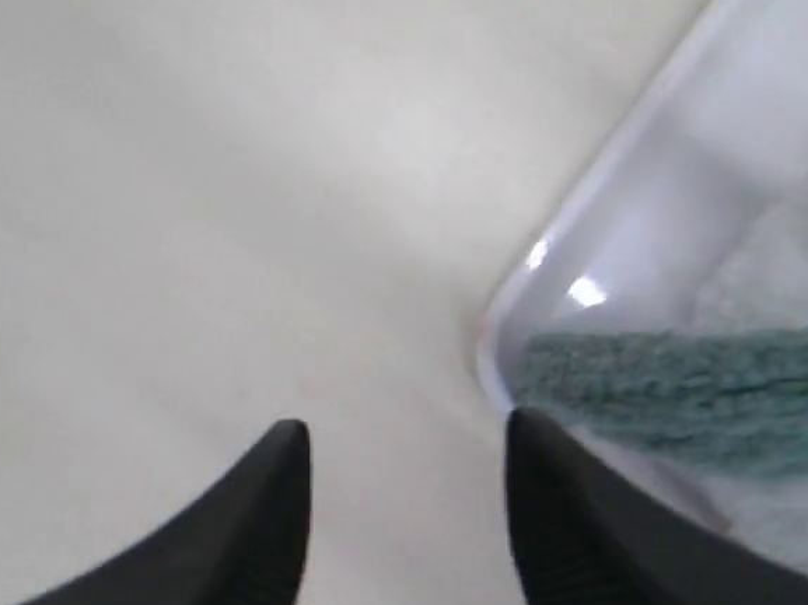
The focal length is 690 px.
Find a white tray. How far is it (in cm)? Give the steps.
Position in the image: (728, 128)
Opposite edges: (600, 156), (728, 250)
Apparent span = √((728 − 600)² + (250 − 156)²) = 159 px
True span ≈ 5.1 cm
Distance from the camera = focal length × true span ÷ apparent span = 690 × 5.1 ÷ 159 = 22.1 cm
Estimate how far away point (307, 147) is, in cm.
25.0
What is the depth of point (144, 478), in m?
0.27
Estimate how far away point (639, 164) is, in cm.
23.0
